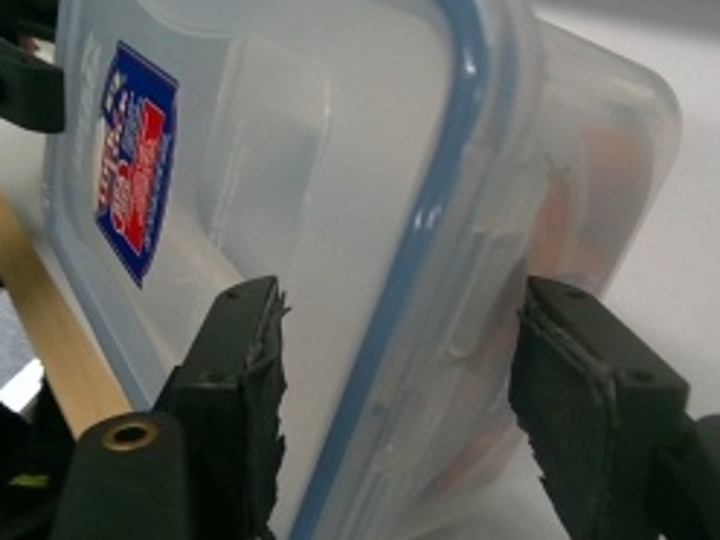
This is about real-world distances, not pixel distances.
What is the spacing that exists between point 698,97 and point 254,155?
14.9cm

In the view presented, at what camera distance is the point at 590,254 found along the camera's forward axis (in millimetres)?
122

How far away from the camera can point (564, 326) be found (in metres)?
0.087

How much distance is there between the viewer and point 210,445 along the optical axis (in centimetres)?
7.3

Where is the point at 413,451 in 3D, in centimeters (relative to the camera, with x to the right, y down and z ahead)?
(0.9, 3.0, 10.2)

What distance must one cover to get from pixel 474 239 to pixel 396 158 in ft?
0.058

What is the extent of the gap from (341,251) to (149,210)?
3.95 inches

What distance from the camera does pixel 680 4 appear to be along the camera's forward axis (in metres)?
0.232

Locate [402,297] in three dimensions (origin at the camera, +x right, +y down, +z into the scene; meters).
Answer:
(0.006, 0.004, 0.086)

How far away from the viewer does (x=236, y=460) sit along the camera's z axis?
73mm

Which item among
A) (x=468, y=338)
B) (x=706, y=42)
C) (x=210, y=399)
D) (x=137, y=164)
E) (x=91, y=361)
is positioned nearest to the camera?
(x=210, y=399)

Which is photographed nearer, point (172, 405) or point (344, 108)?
point (172, 405)

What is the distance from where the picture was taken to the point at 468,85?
0.261 ft

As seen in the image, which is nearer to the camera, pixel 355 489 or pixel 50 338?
pixel 355 489

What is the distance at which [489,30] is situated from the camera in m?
0.080

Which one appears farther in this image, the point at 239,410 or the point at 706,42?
the point at 706,42

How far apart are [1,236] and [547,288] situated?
340 millimetres

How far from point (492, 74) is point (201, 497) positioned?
0.202ft

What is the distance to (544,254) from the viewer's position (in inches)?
4.04

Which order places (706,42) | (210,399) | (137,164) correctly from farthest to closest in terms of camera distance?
(706,42) → (137,164) → (210,399)

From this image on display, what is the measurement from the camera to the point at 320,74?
0.117 meters

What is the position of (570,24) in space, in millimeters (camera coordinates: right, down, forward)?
(82, -95, 250)

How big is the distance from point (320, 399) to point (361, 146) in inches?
1.60
